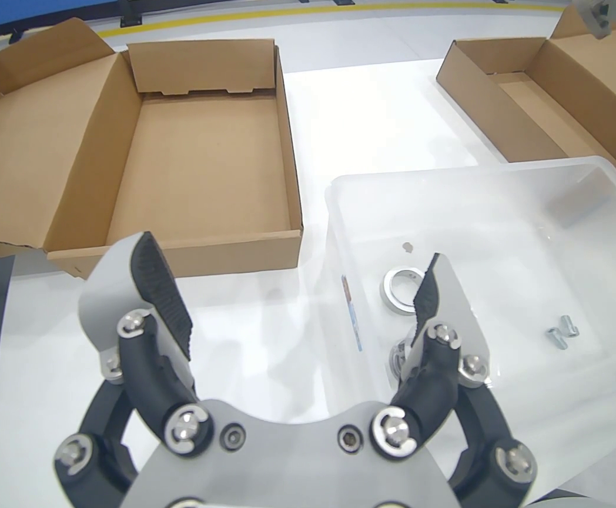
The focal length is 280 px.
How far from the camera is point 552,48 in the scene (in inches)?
17.94

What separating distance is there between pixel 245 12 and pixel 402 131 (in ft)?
5.257

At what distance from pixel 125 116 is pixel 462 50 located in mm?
509

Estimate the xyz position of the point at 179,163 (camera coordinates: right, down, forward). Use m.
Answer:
(-0.161, -0.114, 0.334)

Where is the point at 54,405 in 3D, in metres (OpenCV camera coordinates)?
(-0.212, 0.129, 0.208)

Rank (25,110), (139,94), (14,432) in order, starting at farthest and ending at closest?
(139,94), (25,110), (14,432)

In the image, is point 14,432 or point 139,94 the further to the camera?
point 139,94

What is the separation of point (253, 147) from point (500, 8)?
7.965 ft

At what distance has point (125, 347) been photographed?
2.91 inches

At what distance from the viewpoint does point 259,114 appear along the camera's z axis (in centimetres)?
38.8

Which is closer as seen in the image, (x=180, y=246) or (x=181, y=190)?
(x=180, y=246)

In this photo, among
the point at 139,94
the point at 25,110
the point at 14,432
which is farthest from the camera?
the point at 139,94

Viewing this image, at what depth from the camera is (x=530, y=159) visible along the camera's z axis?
1.198ft

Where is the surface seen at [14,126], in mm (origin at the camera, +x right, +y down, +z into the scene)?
(-351, -152, 275)

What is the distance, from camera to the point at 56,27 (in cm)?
28.2

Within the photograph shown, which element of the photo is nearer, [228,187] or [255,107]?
[228,187]

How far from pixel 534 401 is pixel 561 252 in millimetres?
178

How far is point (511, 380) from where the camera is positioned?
0.268 m

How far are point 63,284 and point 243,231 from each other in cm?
19.1

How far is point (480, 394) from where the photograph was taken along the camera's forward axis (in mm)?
85

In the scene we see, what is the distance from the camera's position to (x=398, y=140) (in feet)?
1.292

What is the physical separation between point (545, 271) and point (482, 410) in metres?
0.325

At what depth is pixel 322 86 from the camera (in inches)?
17.08
